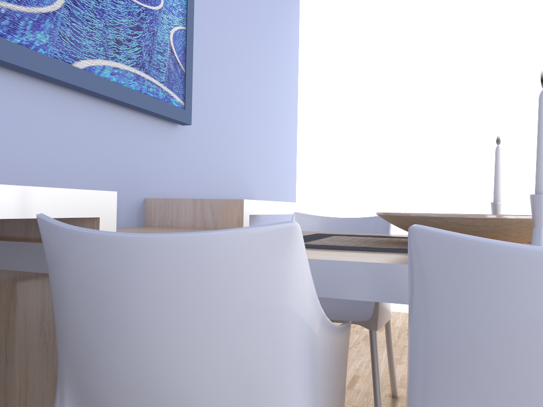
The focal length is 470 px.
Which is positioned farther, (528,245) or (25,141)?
(25,141)

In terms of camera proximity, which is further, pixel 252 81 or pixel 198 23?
pixel 252 81

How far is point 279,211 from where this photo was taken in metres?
2.25

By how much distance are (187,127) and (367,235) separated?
1.11 meters

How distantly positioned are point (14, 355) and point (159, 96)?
1.18 meters

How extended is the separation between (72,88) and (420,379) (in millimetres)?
1430

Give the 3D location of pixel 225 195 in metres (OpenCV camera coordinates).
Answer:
(-0.27, -0.04, 2.74)

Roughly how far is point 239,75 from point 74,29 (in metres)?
1.48

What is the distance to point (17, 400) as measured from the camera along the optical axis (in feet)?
3.79

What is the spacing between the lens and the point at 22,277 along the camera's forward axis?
116 cm

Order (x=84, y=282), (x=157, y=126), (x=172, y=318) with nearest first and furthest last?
(x=172, y=318) → (x=84, y=282) → (x=157, y=126)

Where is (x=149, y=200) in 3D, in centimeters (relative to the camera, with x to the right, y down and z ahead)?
(-52, -1, 200)

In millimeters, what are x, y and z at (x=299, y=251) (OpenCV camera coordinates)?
(37, 63, 615)

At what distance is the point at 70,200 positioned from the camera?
39.1 inches

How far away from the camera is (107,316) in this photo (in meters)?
0.66

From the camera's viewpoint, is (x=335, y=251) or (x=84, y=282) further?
(x=335, y=251)

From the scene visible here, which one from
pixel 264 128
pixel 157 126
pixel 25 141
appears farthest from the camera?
pixel 264 128

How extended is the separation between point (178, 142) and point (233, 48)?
871 mm

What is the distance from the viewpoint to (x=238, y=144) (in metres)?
2.91

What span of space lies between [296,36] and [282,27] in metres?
0.37

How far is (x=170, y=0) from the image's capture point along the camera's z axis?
80.6 inches

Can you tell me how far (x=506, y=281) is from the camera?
0.48 metres

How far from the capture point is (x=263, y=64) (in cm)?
328
